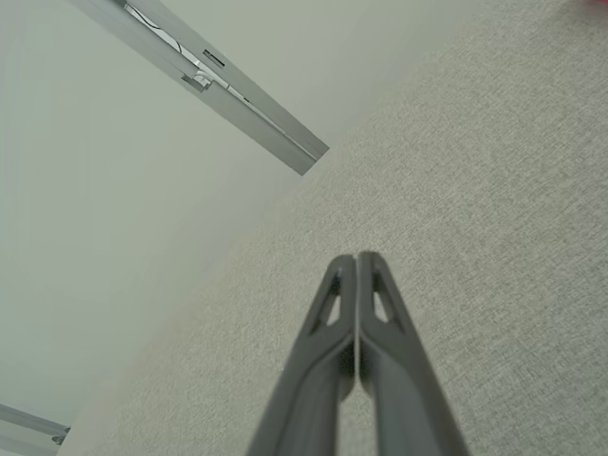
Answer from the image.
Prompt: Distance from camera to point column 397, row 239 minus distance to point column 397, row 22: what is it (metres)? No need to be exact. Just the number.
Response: -0.39

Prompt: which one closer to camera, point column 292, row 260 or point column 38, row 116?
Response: point column 292, row 260

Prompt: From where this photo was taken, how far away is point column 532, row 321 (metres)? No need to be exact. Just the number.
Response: 0.18

